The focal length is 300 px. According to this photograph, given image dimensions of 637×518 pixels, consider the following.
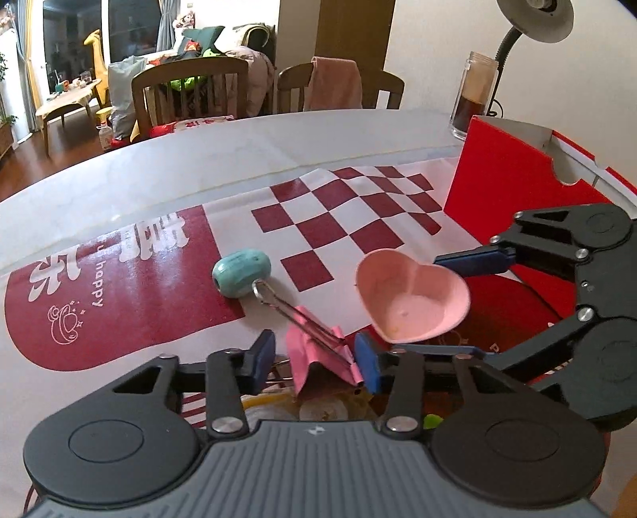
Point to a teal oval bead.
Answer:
(241,273)

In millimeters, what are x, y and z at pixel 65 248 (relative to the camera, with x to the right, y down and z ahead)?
(-227, -16, 202)

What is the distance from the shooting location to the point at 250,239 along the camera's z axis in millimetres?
229

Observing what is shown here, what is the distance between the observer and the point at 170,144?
0.344 meters

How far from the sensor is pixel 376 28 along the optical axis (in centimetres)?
169.8

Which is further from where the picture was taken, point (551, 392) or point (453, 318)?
point (453, 318)

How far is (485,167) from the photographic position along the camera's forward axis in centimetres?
22.5

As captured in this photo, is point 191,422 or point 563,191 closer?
point 191,422

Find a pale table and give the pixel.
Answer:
(198, 159)

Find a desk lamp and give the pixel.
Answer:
[534, 24]

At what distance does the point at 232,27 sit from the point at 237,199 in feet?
6.724

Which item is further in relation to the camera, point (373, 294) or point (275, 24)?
point (275, 24)

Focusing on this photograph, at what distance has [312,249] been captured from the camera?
0.748 feet

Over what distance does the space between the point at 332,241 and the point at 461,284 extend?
10.5 centimetres

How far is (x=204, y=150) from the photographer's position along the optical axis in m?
0.334

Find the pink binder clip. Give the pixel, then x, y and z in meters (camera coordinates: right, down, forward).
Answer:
(318,356), at (0.002, 0.039, 0.124)

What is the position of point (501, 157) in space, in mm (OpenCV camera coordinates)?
(159, -91, 206)

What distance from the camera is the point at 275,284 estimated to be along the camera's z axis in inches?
7.90

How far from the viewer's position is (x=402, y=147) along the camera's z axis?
1.297ft

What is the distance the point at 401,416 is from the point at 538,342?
76mm

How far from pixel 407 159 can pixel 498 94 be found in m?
0.603

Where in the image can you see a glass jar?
(473, 95)

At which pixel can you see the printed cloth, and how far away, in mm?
[119, 274], 191 mm
